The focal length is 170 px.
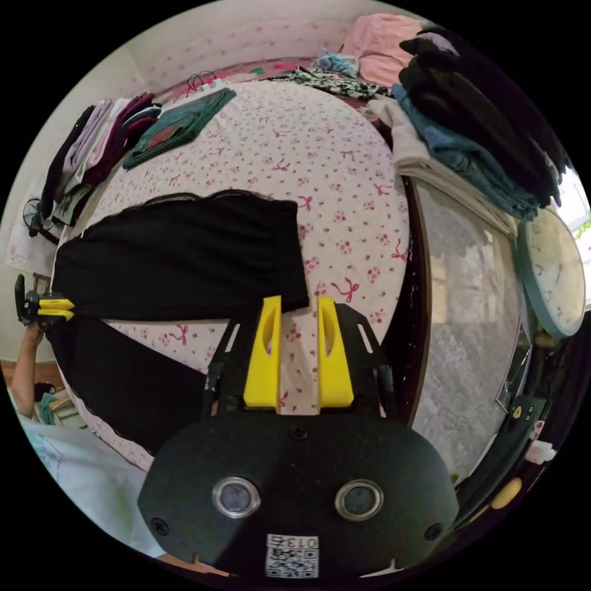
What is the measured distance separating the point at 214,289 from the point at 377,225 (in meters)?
0.216

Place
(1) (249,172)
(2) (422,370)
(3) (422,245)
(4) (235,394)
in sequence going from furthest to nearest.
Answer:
1. (1) (249,172)
2. (3) (422,245)
3. (2) (422,370)
4. (4) (235,394)

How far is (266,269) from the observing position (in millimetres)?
181

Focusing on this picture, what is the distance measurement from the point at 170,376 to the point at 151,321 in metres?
0.081

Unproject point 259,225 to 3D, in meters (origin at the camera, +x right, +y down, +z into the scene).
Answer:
(-0.043, -0.087, 0.191)

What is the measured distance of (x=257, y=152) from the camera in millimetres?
220

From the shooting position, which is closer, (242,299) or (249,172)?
(242,299)

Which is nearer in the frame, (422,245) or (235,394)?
(235,394)

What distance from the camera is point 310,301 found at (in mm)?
185

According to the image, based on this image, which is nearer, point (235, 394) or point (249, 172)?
point (235, 394)

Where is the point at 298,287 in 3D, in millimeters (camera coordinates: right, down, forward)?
(3, -13, 179)

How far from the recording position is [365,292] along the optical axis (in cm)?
18.6

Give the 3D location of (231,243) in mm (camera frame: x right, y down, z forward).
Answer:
(-76, -65, 188)

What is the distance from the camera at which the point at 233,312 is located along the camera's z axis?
7.23 inches

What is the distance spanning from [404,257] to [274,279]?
0.164 meters

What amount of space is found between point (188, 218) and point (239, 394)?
23.9 centimetres

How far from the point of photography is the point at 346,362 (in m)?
0.073

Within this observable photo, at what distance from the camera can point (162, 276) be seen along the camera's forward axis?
190mm

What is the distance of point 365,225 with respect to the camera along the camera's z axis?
0.645 ft

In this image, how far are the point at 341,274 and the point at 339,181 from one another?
139mm

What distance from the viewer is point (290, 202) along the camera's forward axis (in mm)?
186

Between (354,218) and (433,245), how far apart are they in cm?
10.7

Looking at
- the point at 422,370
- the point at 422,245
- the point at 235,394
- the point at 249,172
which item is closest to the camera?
the point at 235,394
